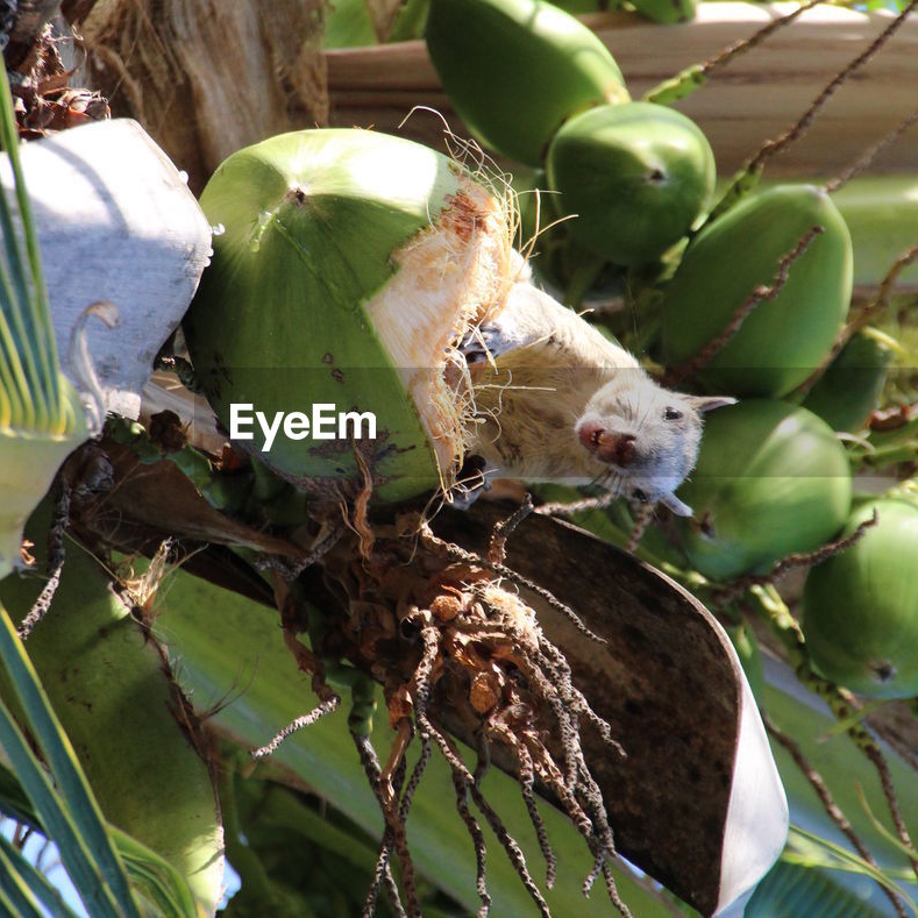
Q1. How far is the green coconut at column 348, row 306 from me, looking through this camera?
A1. The camera is 86.0 cm from the green coconut at column 348, row 306.

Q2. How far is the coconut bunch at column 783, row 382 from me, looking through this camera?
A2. The camera is 113.2 cm from the coconut bunch at column 783, row 382.

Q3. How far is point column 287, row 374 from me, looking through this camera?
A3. The camera is 87.0 cm from point column 287, row 374.

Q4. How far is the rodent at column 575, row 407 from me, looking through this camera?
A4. The camera is 97.5 cm from the rodent at column 575, row 407.

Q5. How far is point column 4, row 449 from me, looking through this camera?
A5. The camera is 72.7 cm from point column 4, row 449.

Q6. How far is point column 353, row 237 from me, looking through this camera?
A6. The camera is 86.0 cm from point column 353, row 237.

